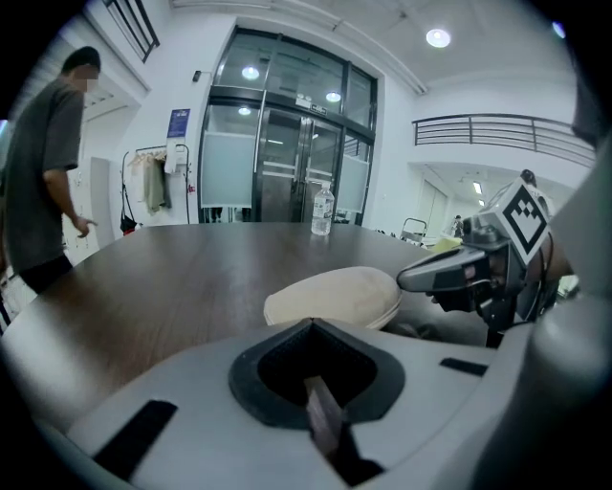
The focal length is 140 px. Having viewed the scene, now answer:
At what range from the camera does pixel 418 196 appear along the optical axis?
3675 millimetres

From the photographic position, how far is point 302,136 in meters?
2.299

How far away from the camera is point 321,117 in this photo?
7.234ft

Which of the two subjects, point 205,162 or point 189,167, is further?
point 205,162

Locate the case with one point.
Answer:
(335,297)

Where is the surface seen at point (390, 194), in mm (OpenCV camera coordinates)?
(2016, -1258, 3160)

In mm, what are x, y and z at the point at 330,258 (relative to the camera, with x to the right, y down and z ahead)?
(54, 32, 349)

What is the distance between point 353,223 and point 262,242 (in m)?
3.444

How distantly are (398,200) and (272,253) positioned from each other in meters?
4.047

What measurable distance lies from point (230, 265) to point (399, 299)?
281mm

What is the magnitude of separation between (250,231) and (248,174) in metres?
2.217

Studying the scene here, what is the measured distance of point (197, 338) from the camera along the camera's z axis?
109 mm

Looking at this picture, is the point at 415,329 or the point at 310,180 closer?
the point at 415,329

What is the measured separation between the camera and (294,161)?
2417 mm

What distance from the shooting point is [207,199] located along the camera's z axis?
209.7 centimetres

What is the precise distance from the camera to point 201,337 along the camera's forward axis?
0.367 feet

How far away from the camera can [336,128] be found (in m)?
2.440

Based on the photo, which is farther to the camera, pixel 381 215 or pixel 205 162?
pixel 381 215
